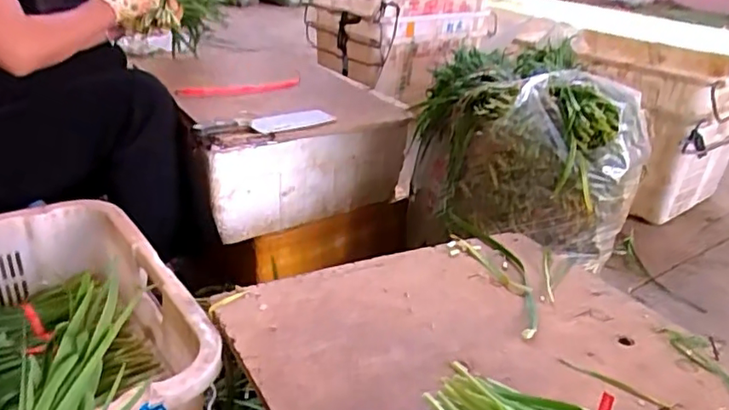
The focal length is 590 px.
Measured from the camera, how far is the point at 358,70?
2130mm

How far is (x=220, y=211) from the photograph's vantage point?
3.734 ft

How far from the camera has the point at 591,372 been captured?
631 mm

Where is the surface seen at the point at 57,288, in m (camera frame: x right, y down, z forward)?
(-0.465, 0.127, 0.888)

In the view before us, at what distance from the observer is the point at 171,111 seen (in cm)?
113.7

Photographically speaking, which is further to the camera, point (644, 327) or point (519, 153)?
point (519, 153)

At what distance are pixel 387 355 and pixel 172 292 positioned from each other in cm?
28.2

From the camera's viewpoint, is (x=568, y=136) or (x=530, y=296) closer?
(x=530, y=296)

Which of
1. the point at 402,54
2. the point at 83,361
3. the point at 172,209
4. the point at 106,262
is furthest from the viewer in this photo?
the point at 402,54

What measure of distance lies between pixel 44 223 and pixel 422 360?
0.62m

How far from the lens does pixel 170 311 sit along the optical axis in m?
0.72

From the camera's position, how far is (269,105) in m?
1.22

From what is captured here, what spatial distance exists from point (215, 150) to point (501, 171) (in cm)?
51.5

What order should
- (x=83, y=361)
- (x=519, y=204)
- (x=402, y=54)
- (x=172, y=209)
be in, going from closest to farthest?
(x=83, y=361) → (x=519, y=204) → (x=172, y=209) → (x=402, y=54)

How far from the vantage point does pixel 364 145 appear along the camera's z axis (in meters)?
1.19

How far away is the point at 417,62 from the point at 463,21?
0.698 ft

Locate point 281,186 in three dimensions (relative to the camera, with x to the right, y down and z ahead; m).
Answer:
(-0.169, -0.037, 1.190)

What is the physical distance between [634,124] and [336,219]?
0.63 m

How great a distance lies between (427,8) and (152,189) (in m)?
1.12

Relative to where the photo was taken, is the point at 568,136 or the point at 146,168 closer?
the point at 568,136

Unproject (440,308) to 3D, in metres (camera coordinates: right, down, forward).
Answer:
(0.093, 0.126, 0.716)

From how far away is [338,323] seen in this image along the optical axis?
67.3cm

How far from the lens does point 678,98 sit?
1.56m
